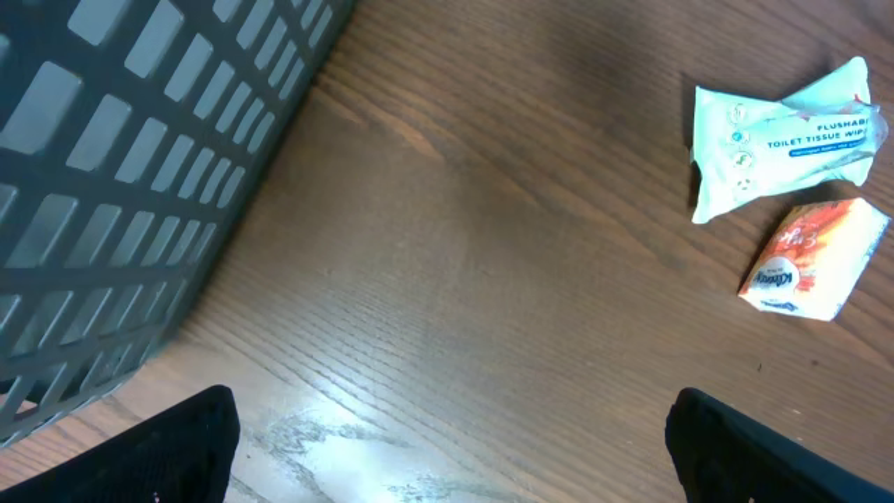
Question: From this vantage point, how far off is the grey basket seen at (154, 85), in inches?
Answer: Roughly 6.4 inches from the viewpoint.

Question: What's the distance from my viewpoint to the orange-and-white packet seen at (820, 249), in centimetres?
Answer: It's about 26.5 centimetres away.

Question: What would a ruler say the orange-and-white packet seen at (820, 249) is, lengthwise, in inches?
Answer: Looks like 3.0 inches.

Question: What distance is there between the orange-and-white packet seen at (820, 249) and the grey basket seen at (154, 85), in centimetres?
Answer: 34.7 centimetres or so.

